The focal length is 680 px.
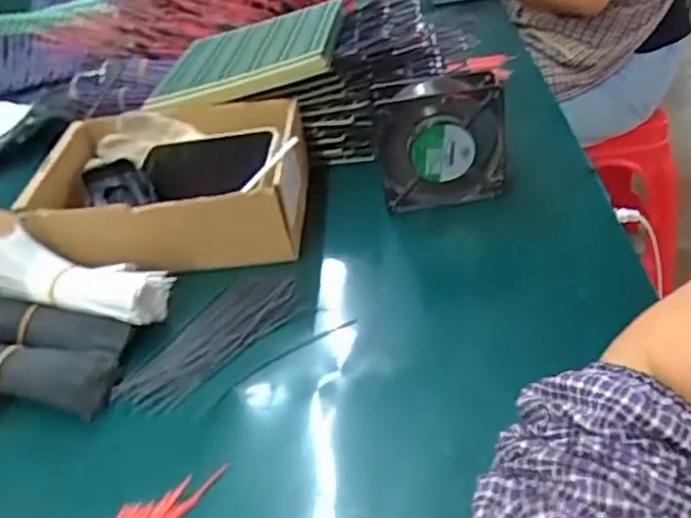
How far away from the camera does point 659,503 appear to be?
11.00 inches

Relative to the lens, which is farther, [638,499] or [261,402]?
[261,402]

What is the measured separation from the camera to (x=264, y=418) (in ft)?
1.606

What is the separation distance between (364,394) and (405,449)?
5.3 cm

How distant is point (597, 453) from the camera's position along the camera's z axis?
29.5 centimetres

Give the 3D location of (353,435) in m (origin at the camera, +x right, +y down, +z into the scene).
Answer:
(0.006, 0.116, 0.460)

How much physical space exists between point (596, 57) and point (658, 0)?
5.63 inches

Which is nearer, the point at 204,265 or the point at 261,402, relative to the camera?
the point at 261,402

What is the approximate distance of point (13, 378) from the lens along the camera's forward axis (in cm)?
54.6

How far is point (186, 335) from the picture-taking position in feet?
1.903

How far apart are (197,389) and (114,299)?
101 mm

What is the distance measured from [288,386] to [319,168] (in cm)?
31.4

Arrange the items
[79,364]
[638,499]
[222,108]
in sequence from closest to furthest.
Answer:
[638,499]
[79,364]
[222,108]

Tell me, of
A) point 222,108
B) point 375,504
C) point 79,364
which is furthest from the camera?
point 222,108

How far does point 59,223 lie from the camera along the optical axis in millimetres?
597

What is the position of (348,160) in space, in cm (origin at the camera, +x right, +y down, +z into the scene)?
(0.4, -10.9, 75.2)

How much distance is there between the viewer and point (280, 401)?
0.499 metres

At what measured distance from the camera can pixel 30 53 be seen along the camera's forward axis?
113.8 centimetres

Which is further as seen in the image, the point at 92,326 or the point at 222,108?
the point at 222,108

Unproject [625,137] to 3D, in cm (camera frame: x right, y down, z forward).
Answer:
(54.6, -23.7, 125.8)

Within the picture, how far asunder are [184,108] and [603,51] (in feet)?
2.412

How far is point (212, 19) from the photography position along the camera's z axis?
1.033m

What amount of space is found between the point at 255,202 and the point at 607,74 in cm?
79.9
